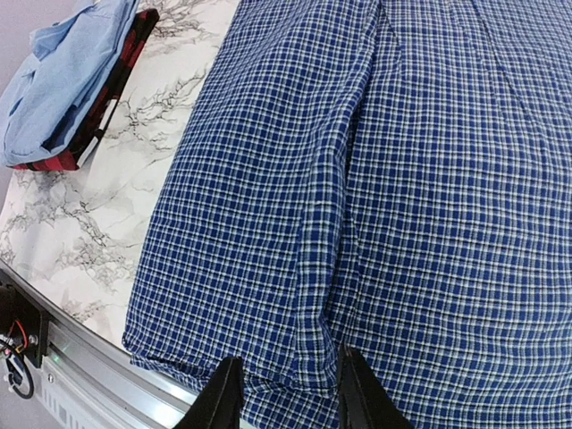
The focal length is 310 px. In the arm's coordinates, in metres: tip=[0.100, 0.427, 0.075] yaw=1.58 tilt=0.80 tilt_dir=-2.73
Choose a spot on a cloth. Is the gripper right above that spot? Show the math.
Cloth: at (366, 194)
Where the gripper would land: (316, 347)
Error right in the image ≈ 0.026 m
Error up in the image ≈ 0.075 m
Image right, in the arm's axes = (cos(yaw), sin(yaw)) = (cos(1.58), sin(1.58)) = (-0.009, 1.000)
Image up, in the arm's axes = (-sin(yaw), cos(yaw)) = (-1.000, -0.009)
Move = error right × image right + error up × image up = 0.026 × (-0.009, 1.000) + 0.075 × (-1.000, -0.009) = (-0.075, 0.025) m
New position = tip + move = (0.100, 0.427) + (-0.075, 0.025) = (0.025, 0.452) m
Length of the move = √((-0.075)² + 0.025²) = 0.079 m
Lined up (within 0.02 m)? 0.079 ≥ 0.02, so no
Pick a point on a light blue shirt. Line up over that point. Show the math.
Light blue shirt: at (48, 97)
Where the gripper would land: (316, 347)
Error right in the image ≈ -0.258 m
Error up in the image ≈ 0.206 m
Image right, in the arm's axes = (cos(yaw), sin(yaw)) = (cos(1.58), sin(1.58)) = (-0.009, 1.000)
Image up, in the arm's axes = (-sin(yaw), cos(yaw)) = (-1.000, -0.009)
Move = error right × image right + error up × image up = -0.258 × (-0.009, 1.000) + 0.206 × (-1.000, -0.009) = (-0.204, -0.260) m
New position = tip + move = (0.100, 0.427) + (-0.204, -0.260) = (-0.104, 0.167) m
Length of the move = √((-0.204)² + (-0.260)²) = 0.330 m
Lined up to begin with (within 0.02 m)? 0.330 ≥ 0.02, so no
